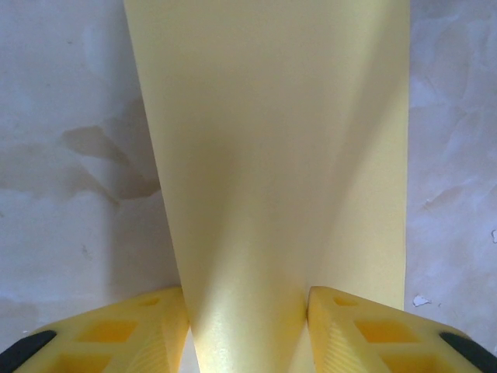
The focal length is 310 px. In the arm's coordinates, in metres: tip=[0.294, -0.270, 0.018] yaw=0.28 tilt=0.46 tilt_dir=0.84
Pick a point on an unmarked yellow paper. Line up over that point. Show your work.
Unmarked yellow paper: pixel (275, 99)
Going straight down, the gripper lands at: (246, 300)
Gap right in the image ~ 0.009 m
Gap up in the image ~ 0.060 m
Image right, in the arm's axes = (cos(yaw), sin(yaw)) = (cos(0.28), sin(0.28)) = (0.961, 0.276)
Image up, in the arm's axes = (-sin(yaw), cos(yaw)) = (-0.276, 0.961)
Move = gap right * image right + gap up * image up = 0.009 * (0.961, 0.276) + 0.060 * (-0.276, 0.961) = (-0.008, 0.060) m
Target = tip + move = (0.294, -0.270) + (-0.008, 0.060) = (0.286, -0.210) m
Distance to move = sqrt((-0.008)**2 + 0.060**2) = 0.061 m
Lined up already (within 0.02 m)? 0.061 >= 0.02, so no
